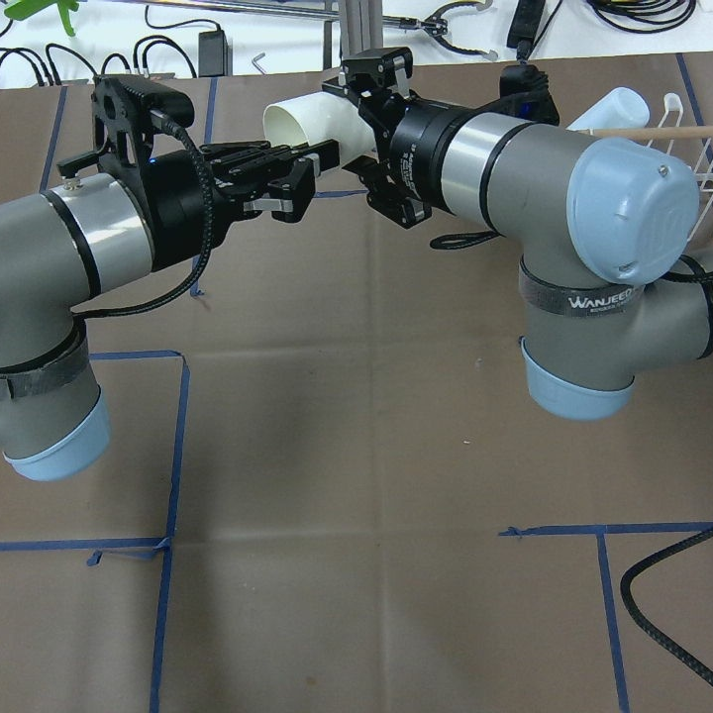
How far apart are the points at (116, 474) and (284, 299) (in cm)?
30.5
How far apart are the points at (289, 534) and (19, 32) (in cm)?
108.3
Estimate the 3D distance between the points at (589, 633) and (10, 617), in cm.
63.5
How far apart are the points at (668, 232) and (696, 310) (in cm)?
8.6
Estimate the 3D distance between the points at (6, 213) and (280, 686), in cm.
54.6
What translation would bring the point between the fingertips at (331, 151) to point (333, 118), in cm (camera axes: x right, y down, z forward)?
0.2, -2.5, -0.6
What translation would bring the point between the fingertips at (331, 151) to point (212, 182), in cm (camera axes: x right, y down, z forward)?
-7.8, 5.1, -9.8
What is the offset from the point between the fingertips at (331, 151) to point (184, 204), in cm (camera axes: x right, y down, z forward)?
-9.5, 6.9, -10.9
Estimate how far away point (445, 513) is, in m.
0.794
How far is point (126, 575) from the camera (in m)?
0.782
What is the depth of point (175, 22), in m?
1.262
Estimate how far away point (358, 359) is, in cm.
87.6
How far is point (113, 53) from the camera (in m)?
1.212
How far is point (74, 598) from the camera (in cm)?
77.4
